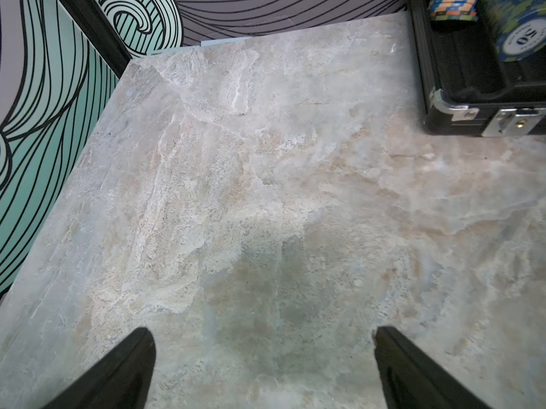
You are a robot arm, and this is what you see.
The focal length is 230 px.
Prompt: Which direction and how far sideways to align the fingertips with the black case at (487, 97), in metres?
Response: Right: 0.164 metres

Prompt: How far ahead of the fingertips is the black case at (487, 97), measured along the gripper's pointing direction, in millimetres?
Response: 122 millimetres

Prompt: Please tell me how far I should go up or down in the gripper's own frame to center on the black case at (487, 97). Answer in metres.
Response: Up: 0.080 metres

